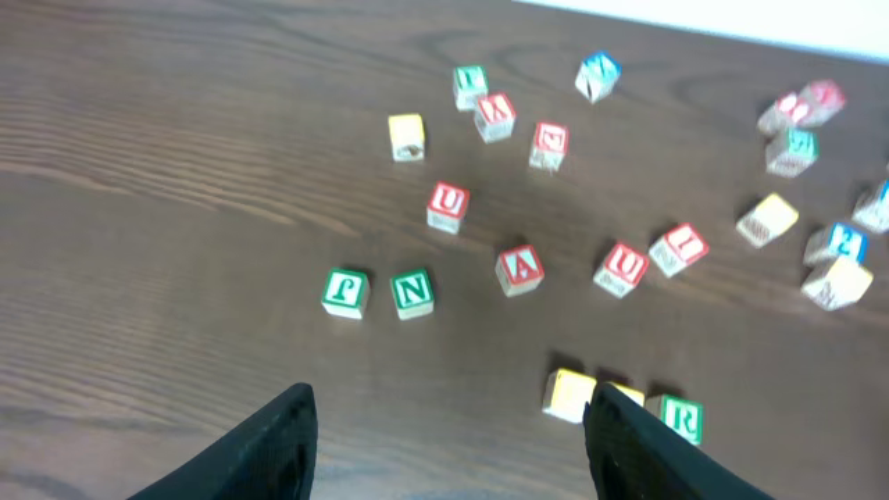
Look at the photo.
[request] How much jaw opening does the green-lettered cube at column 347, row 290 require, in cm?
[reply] 3.4
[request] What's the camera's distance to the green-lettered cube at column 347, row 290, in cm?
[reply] 35.5
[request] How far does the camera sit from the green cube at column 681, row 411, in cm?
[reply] 33.0
